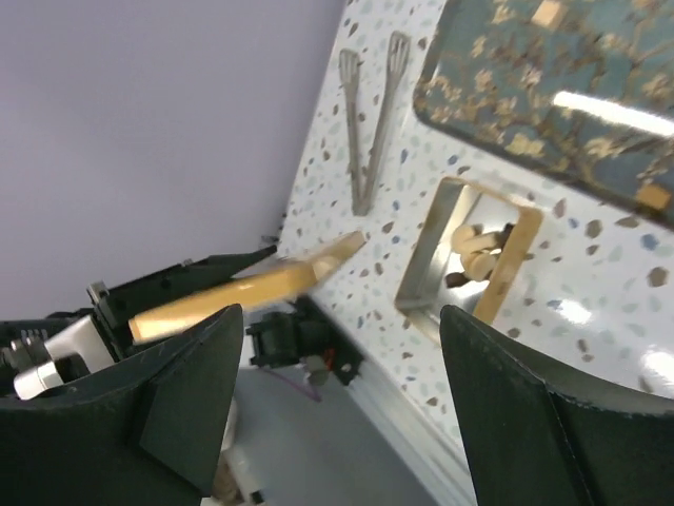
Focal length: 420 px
is the blossom-patterned teal tray at (x=570, y=100) on the gripper's right side

yep

Would the gripper still be short of the blossom-patterned teal tray at (x=570, y=100) after advancing 140mm in the direction it points?

yep

